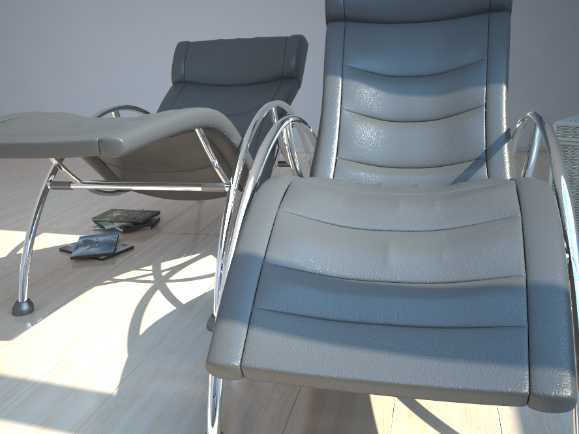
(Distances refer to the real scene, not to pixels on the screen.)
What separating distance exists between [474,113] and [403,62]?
1.19 feet

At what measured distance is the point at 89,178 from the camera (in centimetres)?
441

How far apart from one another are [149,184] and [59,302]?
577mm

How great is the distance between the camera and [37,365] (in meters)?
1.73

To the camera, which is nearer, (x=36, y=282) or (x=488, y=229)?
(x=488, y=229)

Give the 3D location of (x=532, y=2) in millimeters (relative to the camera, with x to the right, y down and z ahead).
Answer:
(1805, -1598, 4318)

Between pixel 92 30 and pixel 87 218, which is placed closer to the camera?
pixel 87 218

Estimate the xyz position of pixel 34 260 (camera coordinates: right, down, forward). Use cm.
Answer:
(-117, 20, 264)

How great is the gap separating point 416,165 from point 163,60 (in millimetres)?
3630

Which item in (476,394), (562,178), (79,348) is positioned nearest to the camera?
(476,394)

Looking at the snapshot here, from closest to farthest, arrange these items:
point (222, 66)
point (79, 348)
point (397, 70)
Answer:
point (79, 348) < point (397, 70) < point (222, 66)

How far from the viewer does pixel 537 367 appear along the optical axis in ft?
3.10

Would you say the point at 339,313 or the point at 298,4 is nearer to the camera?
the point at 339,313

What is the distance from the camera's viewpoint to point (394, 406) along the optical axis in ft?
4.81

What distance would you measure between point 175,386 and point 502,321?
36.9 inches

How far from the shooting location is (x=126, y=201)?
365 cm

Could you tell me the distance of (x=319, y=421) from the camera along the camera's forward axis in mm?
1421

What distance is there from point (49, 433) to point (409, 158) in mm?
1436

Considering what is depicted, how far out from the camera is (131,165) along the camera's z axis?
2313 millimetres

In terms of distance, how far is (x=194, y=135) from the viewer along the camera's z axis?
2.05m

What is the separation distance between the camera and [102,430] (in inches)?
55.9

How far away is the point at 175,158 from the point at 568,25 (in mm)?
3480

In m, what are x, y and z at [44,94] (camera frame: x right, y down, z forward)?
(-2.36, -1.18, 5.50)
